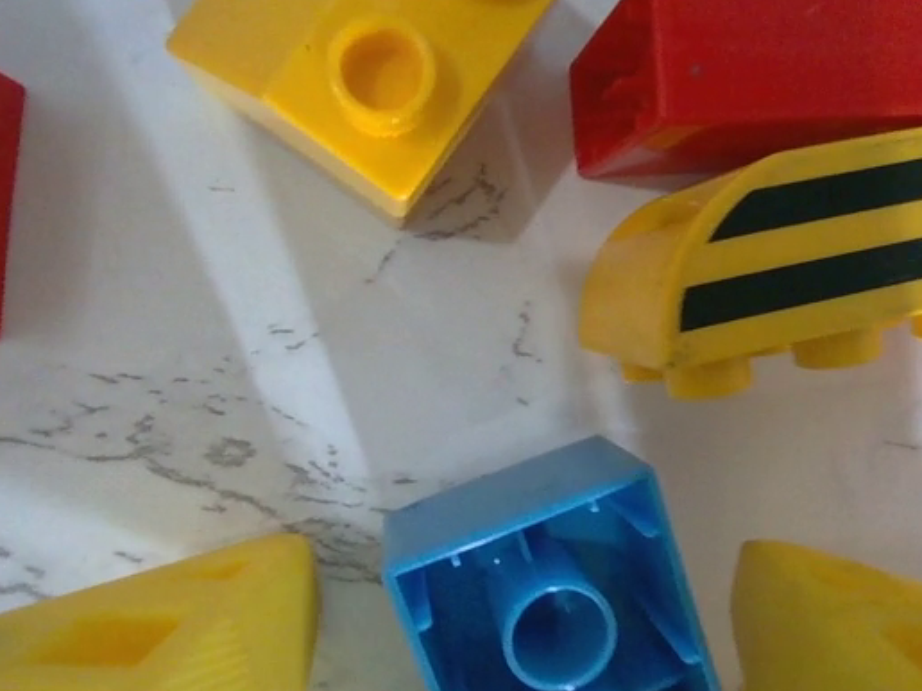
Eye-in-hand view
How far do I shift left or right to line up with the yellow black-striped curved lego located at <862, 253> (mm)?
34 mm right
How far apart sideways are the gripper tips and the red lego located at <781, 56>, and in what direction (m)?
0.025 m right
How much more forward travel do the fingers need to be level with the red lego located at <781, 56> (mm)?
6 mm
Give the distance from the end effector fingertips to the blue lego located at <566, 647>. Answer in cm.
1.4 cm
